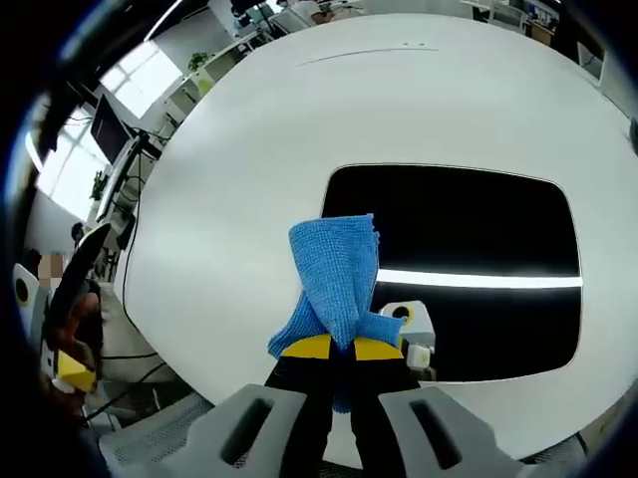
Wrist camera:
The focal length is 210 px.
Input: Looking from the camera, how much further away is the spot at pixel (219, 140) than the spot at pixel (490, 154), in centimetres?
Output: ~16.1 cm
Input: Say how far the spot at pixel (350, 159) is from the spot at pixel (156, 227). (Unit: centimetres)
Output: ~37.0 cm
Input: how about the spot at pixel (156, 227), is it farther than 20 cm from the camera
(yes/no)
Output: yes
Input: Depth estimate for the spot at pixel (387, 334), please. (Unit: centimetres)
Output: ~10.5 cm
Input: What depth does the camera see the spot at pixel (350, 159) at, in centimetres?
Output: ~18.6 cm
Input: Measure how far the spot at pixel (490, 154) and the spot at pixel (219, 140) are from each other. (Unit: centimetres)
Output: ~39.2 cm
Input: which is nearer, the spot at pixel (251, 111) or the spot at pixel (220, 256)
Output: the spot at pixel (220, 256)
